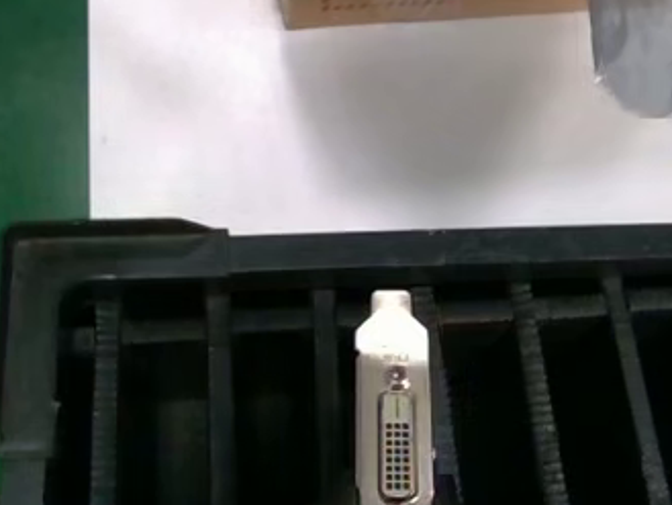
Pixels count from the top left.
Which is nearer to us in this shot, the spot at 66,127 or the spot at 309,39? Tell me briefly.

the spot at 309,39

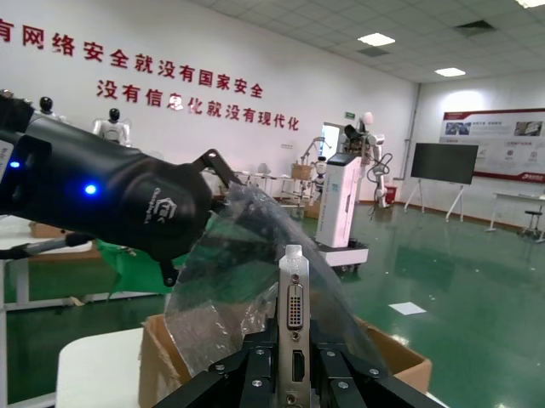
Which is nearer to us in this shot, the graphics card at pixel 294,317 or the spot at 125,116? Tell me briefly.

the graphics card at pixel 294,317

